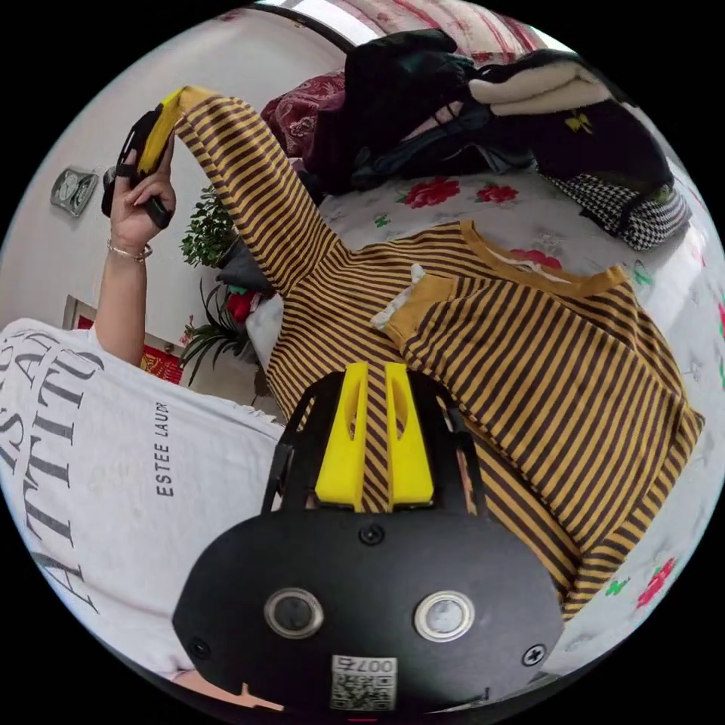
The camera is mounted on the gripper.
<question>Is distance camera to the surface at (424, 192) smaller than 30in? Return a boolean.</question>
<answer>true</answer>
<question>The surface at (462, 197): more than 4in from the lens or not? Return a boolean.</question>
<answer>true</answer>
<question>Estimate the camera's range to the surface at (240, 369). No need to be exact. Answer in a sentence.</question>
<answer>The surface at (240, 369) has a depth from the camera of 49in.</answer>
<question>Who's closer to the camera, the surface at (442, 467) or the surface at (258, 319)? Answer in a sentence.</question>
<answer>Between the surface at (442, 467) and the surface at (258, 319), the one more in the foreground is the surface at (442, 467).</answer>
